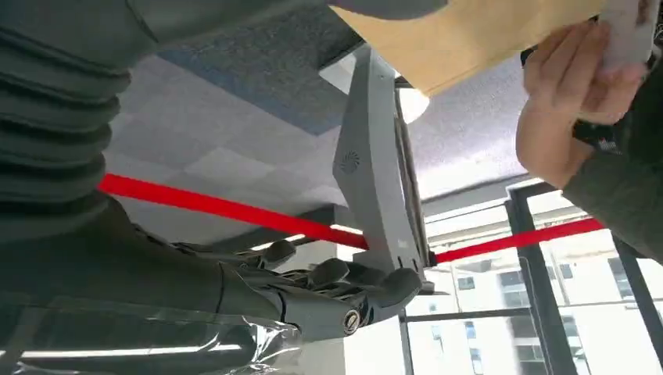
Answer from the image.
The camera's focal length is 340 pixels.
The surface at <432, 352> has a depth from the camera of 135.8in.
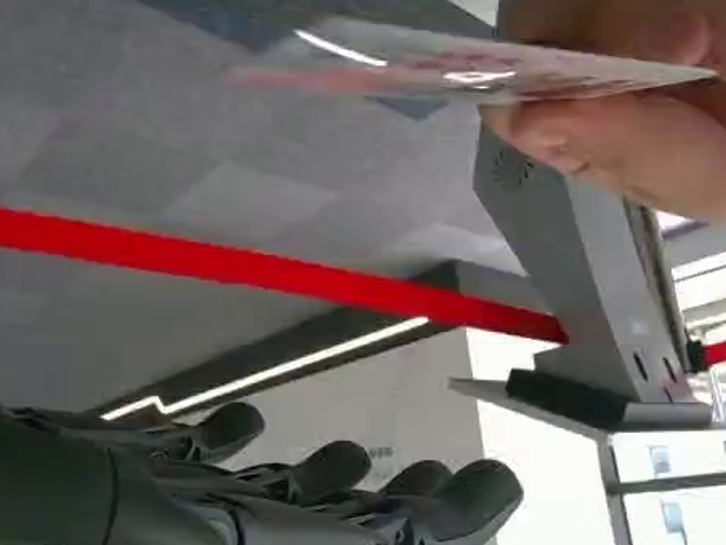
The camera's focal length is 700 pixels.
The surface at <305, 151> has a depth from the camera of 88.1in.
